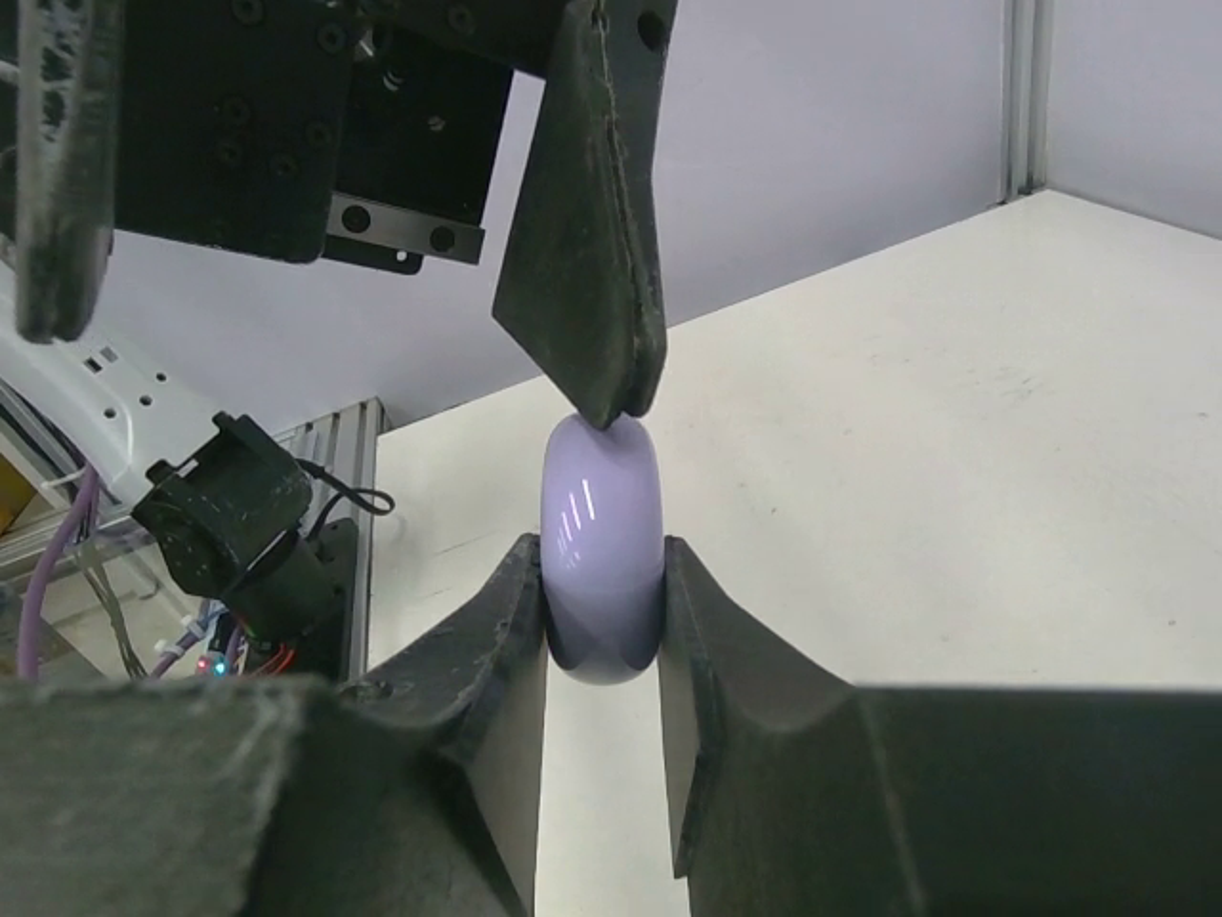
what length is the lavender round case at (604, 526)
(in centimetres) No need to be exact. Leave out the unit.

4

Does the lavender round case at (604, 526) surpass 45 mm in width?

no

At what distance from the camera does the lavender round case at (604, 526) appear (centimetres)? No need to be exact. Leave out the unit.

12

